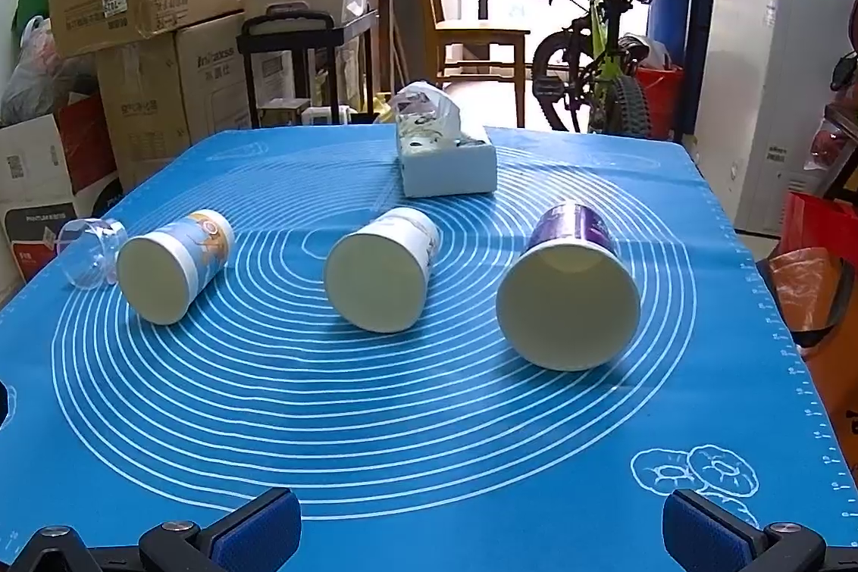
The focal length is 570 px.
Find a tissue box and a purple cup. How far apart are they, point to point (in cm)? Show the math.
Tissue box: pixel (446, 155), depth ≈ 49.4 cm
Purple cup: pixel (569, 304), depth ≈ 30.9 cm
Offset in the image plane ≈ 17.8 cm
Depth offset = 49.4 - 30.9 = 18.5 cm
Distance = √(offset in the image plane² + depth offset²) = √(17.8² + 18.5²) = 25.7 cm
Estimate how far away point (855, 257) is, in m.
0.912
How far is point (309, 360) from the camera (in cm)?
33.8
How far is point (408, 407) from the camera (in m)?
0.307
